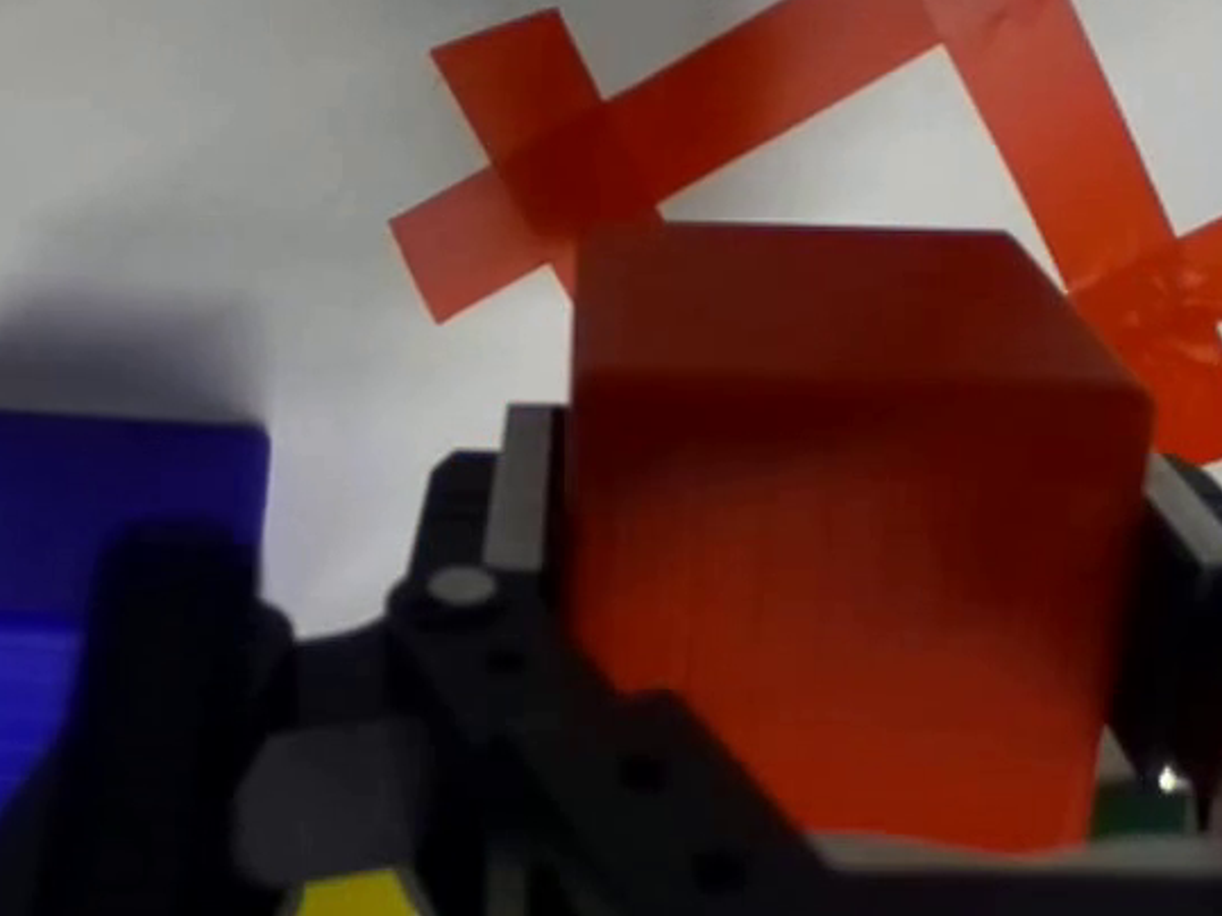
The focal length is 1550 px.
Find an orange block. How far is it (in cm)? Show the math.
Pixel: (860, 413)
Endpoints: (573, 525), (1130, 548)
Size in the image = sqrt((1130 - 573)^2 + (548 - 525)^2) = 557 px
Real size ≈ 5.0 cm
Depth = focal length * real size / size in the image = 1550 * 5.0 / 557 = 13.9 cm
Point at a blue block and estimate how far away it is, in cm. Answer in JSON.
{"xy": [26, 493], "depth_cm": 21.9}
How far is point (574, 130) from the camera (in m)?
0.22
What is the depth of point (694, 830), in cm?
8.9
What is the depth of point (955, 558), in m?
0.14
